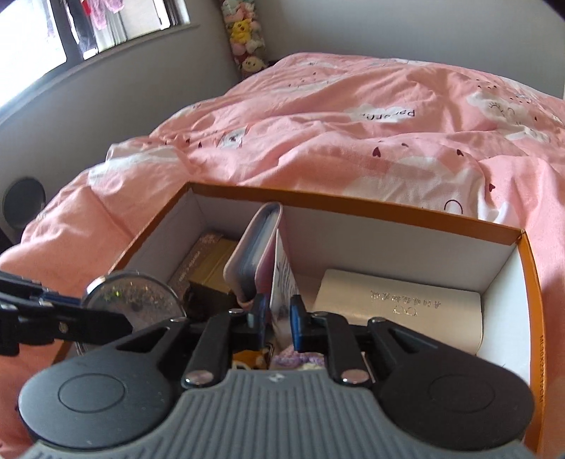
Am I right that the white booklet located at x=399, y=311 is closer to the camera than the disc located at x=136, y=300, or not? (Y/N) N
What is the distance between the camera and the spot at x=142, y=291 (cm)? approximately 13.1 centimetres
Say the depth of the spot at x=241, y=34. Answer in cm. approximately 159.8 centimetres
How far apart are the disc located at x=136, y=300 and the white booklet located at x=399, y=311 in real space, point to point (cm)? approximately 19.9 centimetres
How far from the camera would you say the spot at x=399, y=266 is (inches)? approximately 8.3 inches
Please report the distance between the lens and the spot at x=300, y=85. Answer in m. approximately 0.697 metres
